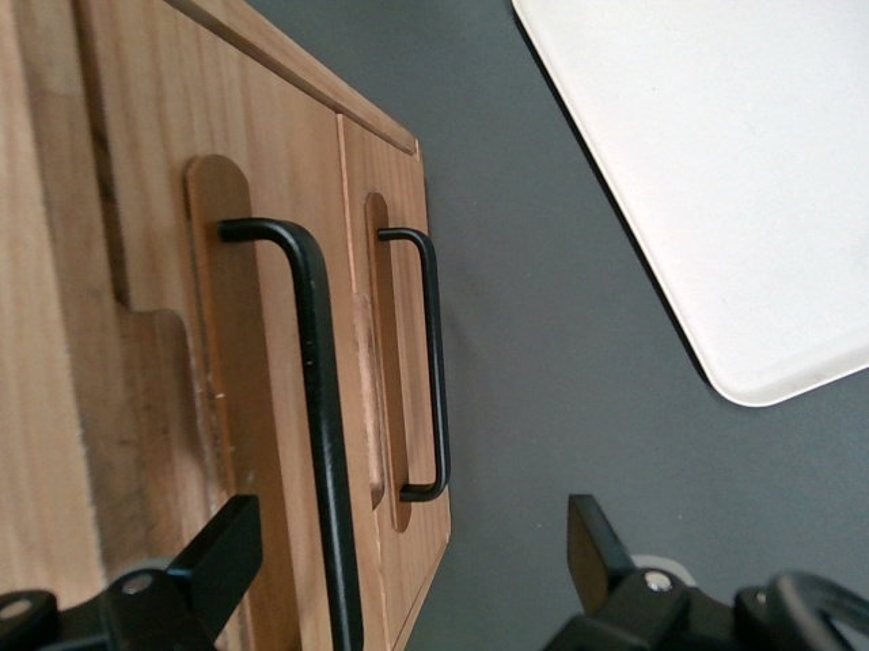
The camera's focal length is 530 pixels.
Query: What distance is the handle seen at column 296, row 243 from the robot's fingertips, in cm? No need to be exact. Answer in JSON.
Result: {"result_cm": 9}
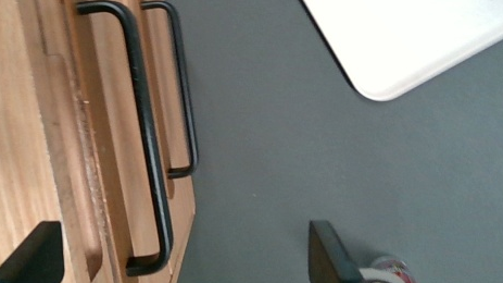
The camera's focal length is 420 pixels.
Query: What distance is the handle seen at column 142, row 265 from the robot's fingertips, in cm? No need to be exact. Answer in JSON.
Result: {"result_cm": 12}
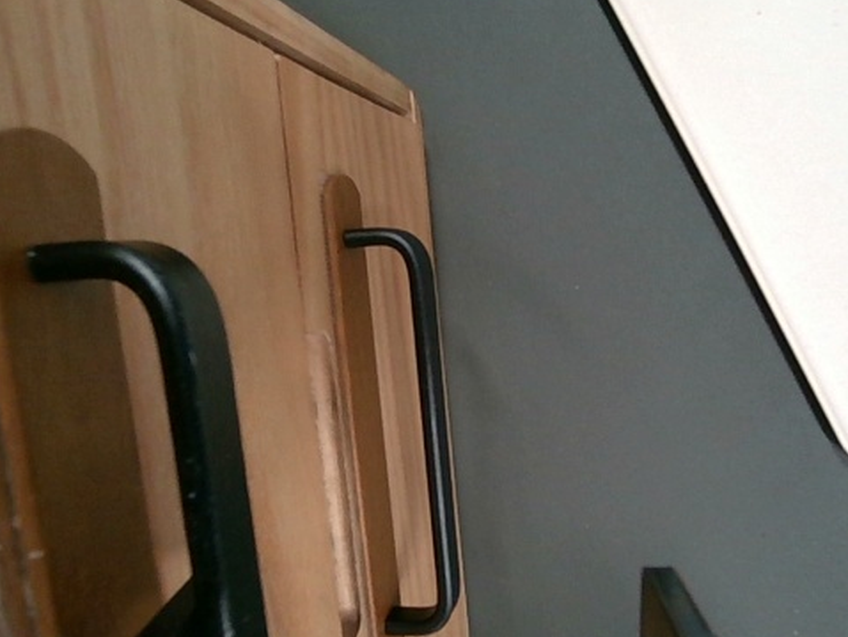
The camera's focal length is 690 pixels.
Query: What distance is the handle seen at column 405, row 620 from the robot's fingertips, in cm? No need to be exact. Answer in JSON.
Result: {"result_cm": 15}
